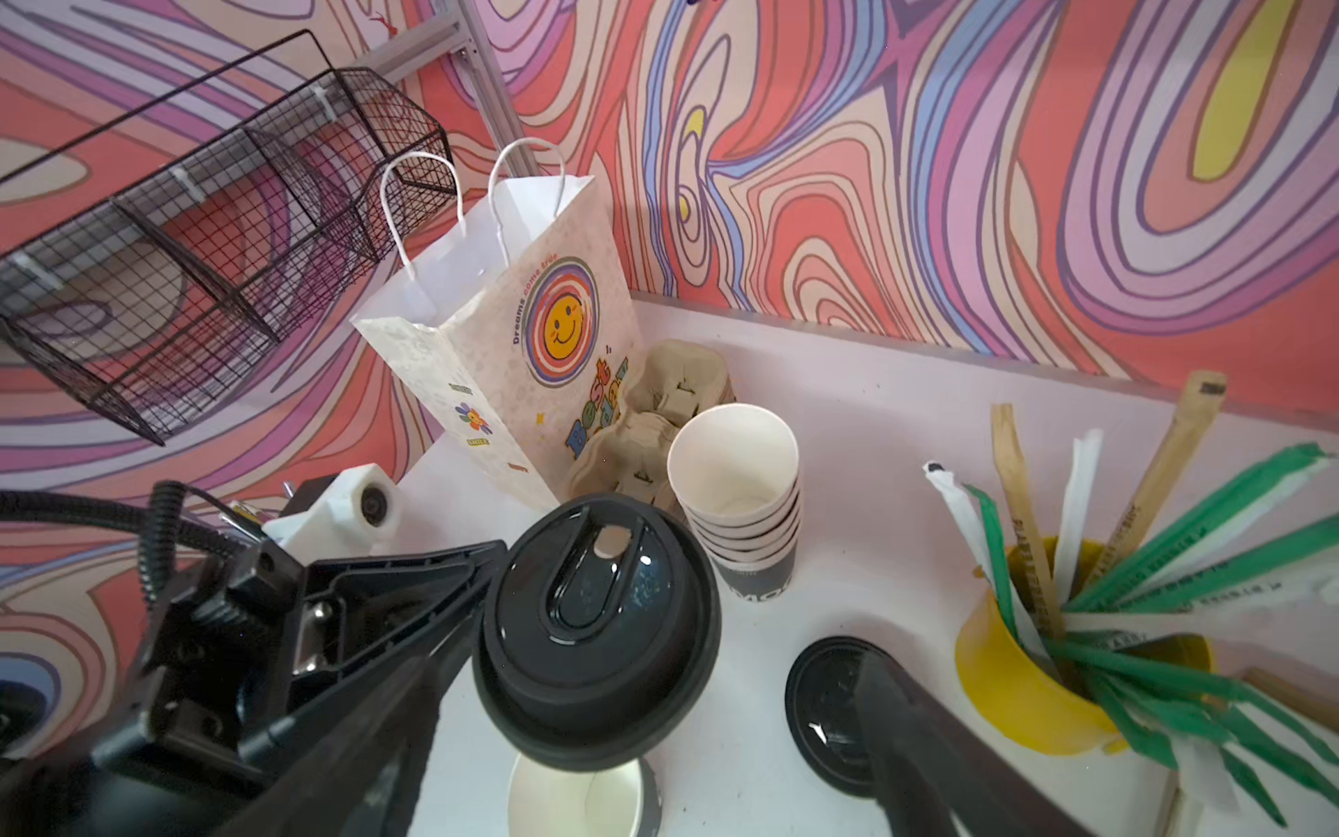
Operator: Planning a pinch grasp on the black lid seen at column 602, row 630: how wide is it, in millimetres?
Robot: Around 78 millimetres, I'd say.
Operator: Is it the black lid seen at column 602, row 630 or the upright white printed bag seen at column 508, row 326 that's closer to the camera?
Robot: The black lid is closer to the camera.
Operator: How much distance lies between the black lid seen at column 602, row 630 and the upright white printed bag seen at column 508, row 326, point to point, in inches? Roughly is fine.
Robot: 11 inches or so.
